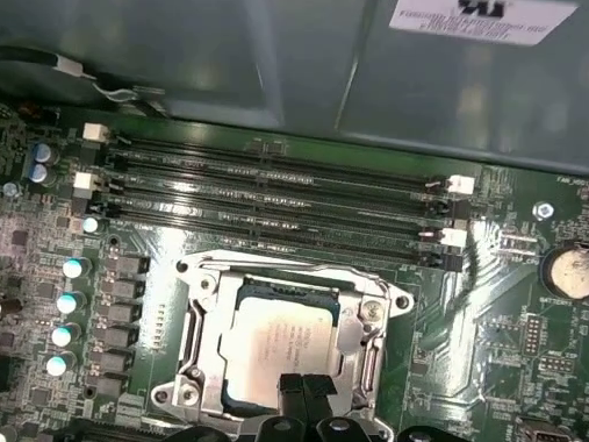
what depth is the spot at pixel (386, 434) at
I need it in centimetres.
It's roughly 19.5 cm from the lens.
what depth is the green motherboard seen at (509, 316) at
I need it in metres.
About 0.198 m from the camera.
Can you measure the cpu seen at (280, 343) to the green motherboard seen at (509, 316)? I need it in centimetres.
About 9.7 cm.
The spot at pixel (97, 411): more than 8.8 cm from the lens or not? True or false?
true
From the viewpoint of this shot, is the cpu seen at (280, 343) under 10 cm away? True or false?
false
